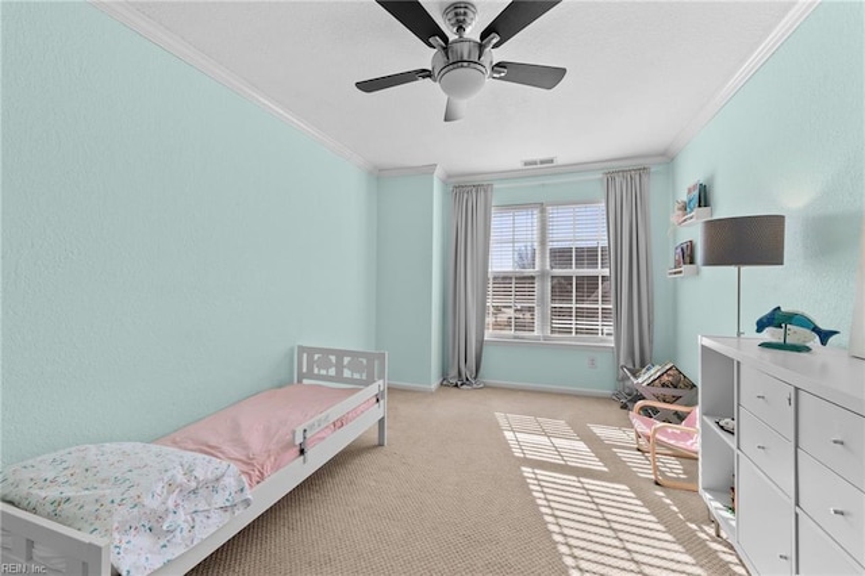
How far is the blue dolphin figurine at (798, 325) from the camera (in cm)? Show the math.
Endpoints: (760, 316), (832, 337)
True size ≈ 29.8 cm
Size in pixels = √((832 − 760)² + (337 − 316)²) = 75 px
Focal length ≈ 370 px
Distance = focal length × true size / size in pixels = 370 × 29.8 / 75 = 147.0 cm
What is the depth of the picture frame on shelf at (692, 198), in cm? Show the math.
Endpoints: (694, 182), (691, 212)
True size ≈ 24.2 cm
Size in pixels = √((694 − 691)² + (212 − 182)²) = 30 px
Distance = focal length × true size / size in pixels = 370 × 24.2 / 30 = 298.5 cm
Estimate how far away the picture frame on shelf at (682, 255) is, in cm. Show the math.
Endpoints: (683, 241), (683, 266)
True size ≈ 21.5 cm
Size in pixels = 266 − 241 = 25 px
Distance = focal length × true size / size in pixels = 370 × 21.5 / 25 = 318.2 cm
